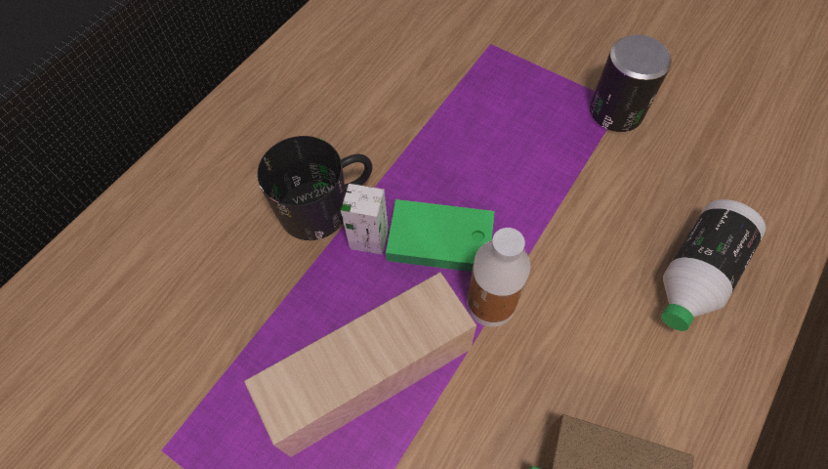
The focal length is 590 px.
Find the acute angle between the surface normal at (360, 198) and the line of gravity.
0°
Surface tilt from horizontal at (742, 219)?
3°
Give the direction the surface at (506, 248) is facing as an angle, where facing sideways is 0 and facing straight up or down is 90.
90°
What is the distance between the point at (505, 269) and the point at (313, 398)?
21.8 centimetres
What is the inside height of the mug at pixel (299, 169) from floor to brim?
8.9 centimetres
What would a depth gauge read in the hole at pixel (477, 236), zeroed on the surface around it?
0.6 centimetres
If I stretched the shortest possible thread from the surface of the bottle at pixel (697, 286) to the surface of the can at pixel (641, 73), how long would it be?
14.8 centimetres
